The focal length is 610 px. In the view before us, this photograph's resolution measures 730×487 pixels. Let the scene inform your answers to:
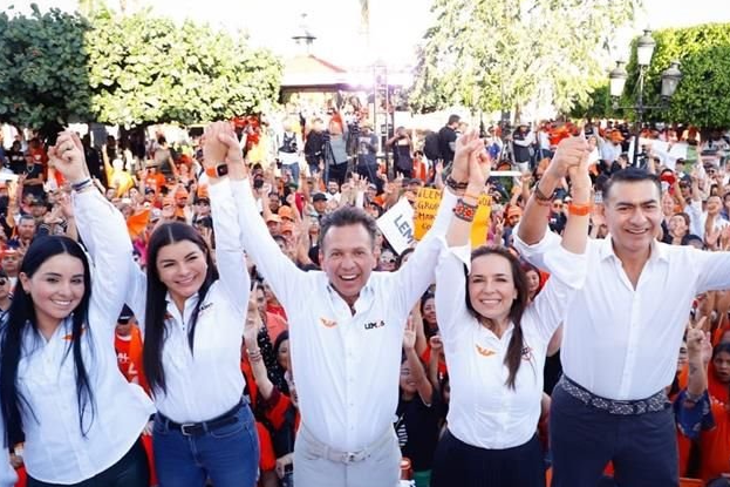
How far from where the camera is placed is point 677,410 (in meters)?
3.32

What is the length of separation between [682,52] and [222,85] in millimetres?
19834

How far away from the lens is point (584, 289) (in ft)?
8.05

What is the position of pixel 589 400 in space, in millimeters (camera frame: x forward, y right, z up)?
(2431, 919, -641)

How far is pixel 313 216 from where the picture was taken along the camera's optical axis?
8269 millimetres

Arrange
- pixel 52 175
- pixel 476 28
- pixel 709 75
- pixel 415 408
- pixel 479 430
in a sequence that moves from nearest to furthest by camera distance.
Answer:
pixel 479 430 → pixel 415 408 → pixel 52 175 → pixel 476 28 → pixel 709 75

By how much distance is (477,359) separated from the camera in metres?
2.31

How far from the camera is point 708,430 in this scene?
326 centimetres

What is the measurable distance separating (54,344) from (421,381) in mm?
2187

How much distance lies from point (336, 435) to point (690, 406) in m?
2.07

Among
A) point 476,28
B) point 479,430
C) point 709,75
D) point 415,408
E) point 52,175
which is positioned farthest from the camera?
point 709,75

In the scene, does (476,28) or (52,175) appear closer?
(52,175)

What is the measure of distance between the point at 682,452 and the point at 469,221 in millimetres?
2071

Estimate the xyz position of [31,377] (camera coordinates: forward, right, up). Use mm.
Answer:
(2202, -1184, -476)

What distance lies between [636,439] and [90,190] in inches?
93.4

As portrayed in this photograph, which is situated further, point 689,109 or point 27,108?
point 689,109

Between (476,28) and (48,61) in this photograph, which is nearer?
(48,61)

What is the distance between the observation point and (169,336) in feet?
8.24

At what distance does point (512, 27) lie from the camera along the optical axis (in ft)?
45.4

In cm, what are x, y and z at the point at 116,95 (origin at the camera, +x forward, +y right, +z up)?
(1113, -444, 264)

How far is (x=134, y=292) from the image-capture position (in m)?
2.56

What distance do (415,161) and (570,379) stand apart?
1044cm

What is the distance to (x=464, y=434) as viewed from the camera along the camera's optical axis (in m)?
2.36
